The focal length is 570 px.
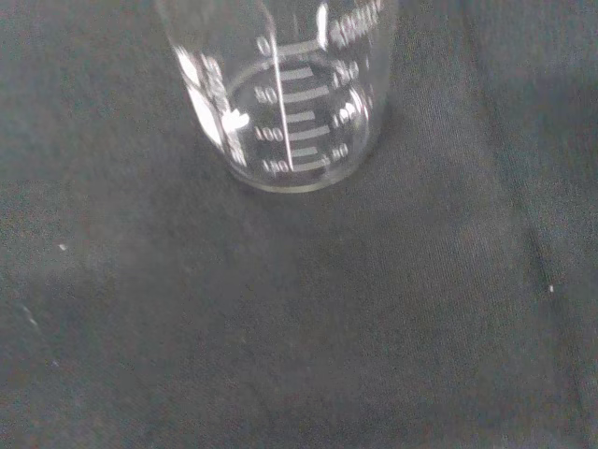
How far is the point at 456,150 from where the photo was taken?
0.201m

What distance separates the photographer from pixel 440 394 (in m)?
0.165

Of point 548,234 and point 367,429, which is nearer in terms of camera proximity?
point 367,429

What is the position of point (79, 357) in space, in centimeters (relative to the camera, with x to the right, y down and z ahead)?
(-6.8, 4.1, 17.6)

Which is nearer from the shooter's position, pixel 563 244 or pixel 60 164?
pixel 563 244

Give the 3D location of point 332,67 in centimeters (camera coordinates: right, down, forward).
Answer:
(0.8, -4.1, 15.0)

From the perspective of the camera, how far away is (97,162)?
0.684ft

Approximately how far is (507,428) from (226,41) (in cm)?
12.8

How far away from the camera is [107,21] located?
24.0 centimetres

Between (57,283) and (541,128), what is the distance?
0.173 m

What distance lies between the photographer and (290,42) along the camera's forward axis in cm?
13.7

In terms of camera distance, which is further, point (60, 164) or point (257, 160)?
point (60, 164)

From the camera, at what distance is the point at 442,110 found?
8.23 inches

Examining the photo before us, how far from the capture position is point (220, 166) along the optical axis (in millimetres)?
204

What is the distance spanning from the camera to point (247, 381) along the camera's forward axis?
0.170 meters

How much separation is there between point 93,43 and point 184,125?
5.9 centimetres

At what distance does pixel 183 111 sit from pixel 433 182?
96 mm
